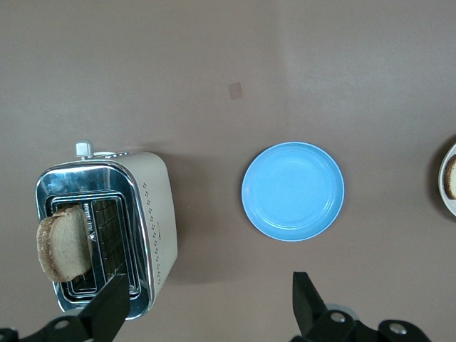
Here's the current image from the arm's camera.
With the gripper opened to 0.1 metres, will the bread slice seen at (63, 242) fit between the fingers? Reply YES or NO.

YES

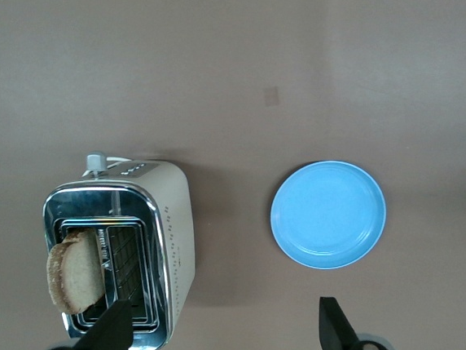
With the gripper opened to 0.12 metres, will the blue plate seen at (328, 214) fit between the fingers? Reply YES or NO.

NO

